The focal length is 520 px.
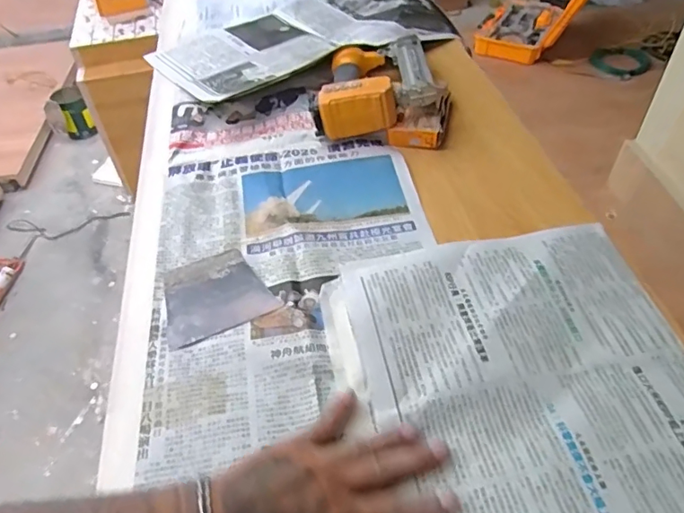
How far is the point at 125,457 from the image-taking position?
16.27 inches

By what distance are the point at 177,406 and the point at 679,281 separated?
64.61 inches

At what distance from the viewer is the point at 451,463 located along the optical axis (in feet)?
1.327

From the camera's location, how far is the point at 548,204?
0.581m

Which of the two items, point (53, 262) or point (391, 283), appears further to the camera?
point (53, 262)

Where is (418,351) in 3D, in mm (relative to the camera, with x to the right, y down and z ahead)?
(69, 85, 466)

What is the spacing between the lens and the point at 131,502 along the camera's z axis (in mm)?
318

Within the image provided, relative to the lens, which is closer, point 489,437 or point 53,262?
point 489,437

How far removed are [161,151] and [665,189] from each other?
1589 mm

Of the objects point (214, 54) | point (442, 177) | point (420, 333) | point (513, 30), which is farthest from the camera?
point (513, 30)

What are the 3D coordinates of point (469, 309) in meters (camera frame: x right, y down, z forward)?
(0.122, 0.051, 0.492)

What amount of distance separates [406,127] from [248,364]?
377 millimetres

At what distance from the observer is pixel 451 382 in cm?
44.5

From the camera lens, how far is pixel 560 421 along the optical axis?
42.1 cm

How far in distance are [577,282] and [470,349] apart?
0.446 feet

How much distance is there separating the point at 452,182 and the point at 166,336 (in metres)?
0.370

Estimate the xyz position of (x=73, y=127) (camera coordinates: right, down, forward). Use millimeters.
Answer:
(-1252, -600, 2408)

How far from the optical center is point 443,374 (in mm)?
449

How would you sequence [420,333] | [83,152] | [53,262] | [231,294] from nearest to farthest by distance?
1. [420,333]
2. [231,294]
3. [53,262]
4. [83,152]

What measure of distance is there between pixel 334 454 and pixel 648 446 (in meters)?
0.246

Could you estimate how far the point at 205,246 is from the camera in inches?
22.72

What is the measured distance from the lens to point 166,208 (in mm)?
614

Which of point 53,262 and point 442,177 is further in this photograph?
point 53,262
